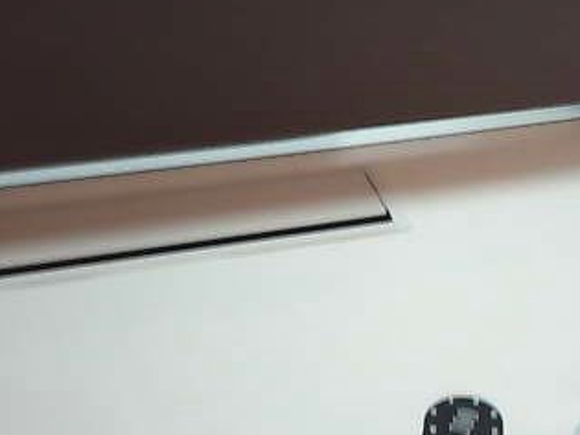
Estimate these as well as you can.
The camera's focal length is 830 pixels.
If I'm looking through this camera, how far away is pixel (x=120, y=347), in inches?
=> 21.4 inches
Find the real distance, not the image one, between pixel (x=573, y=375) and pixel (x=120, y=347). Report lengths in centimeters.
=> 28.2 centimeters
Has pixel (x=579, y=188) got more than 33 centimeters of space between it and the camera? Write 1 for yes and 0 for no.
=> 1
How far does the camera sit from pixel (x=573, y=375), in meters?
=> 0.487 meters
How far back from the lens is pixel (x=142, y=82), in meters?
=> 0.699 meters
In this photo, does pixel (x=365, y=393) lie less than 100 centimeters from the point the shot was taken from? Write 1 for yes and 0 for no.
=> 1
